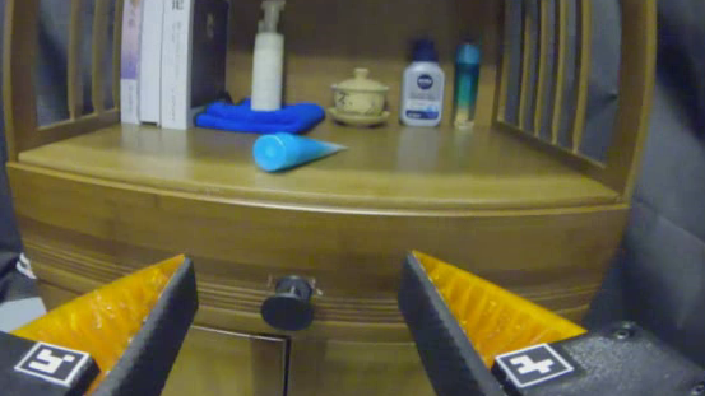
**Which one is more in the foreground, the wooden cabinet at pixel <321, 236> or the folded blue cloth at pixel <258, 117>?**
wooden cabinet

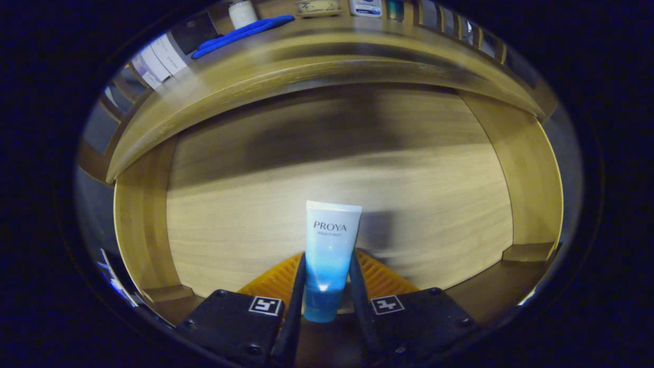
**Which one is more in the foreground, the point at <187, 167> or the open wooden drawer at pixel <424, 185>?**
open wooden drawer at pixel <424, 185>

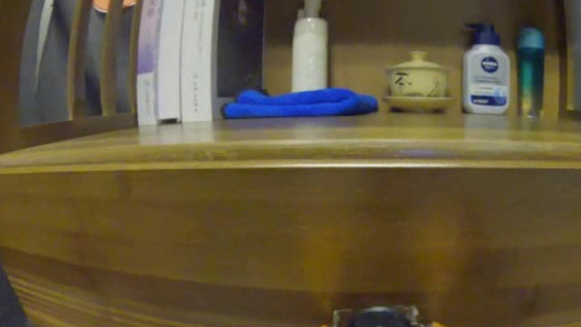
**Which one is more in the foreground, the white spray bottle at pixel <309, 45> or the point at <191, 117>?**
point at <191, 117>

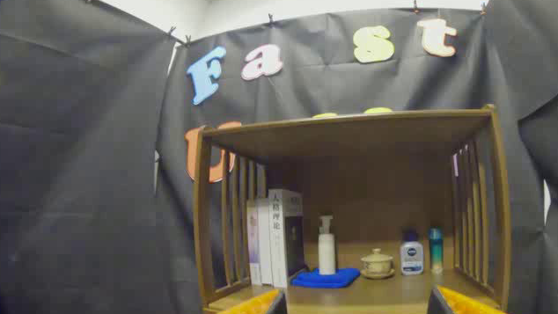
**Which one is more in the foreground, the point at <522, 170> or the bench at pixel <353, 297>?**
bench at pixel <353, 297>

